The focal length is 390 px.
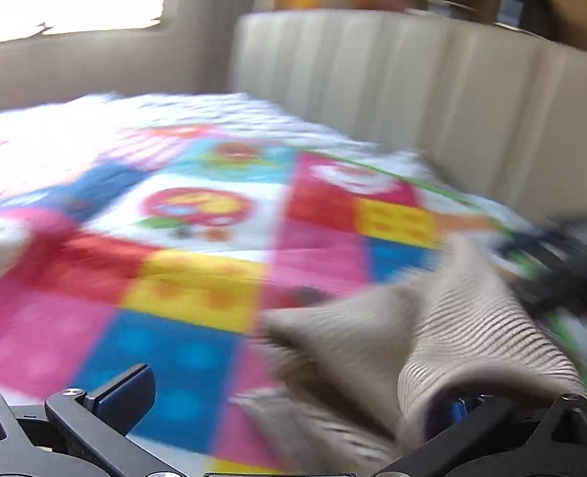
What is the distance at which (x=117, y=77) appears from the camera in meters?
1.824

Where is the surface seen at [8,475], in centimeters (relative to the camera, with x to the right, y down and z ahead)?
(-5.3, 4.2, 4.7)

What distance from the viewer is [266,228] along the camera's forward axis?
41.2 cm

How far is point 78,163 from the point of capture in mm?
476

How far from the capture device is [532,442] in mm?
63

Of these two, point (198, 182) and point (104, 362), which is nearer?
point (104, 362)

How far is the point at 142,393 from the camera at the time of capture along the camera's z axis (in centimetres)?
11.0

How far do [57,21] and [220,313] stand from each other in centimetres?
214.9

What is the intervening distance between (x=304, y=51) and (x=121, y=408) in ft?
3.640

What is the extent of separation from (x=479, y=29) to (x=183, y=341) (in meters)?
0.736

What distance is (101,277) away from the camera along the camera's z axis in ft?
0.947

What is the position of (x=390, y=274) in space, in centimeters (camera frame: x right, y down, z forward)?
(9.5, 3.4, 37.2)

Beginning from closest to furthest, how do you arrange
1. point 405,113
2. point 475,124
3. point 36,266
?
point 36,266, point 475,124, point 405,113

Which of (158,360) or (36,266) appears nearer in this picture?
(158,360)

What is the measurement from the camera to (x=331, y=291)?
32.1cm

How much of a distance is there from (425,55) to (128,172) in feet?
2.009

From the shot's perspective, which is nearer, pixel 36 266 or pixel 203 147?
pixel 36 266

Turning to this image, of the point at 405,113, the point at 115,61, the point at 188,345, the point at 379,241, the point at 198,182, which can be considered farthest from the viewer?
the point at 115,61

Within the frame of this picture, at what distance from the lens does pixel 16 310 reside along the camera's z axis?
23.6cm

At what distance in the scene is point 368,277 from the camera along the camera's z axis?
36.0 cm

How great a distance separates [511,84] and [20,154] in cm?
85.7

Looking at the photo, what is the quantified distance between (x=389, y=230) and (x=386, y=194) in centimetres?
10.6

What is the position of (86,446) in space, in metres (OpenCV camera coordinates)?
(-0.043, 0.042, 0.063)
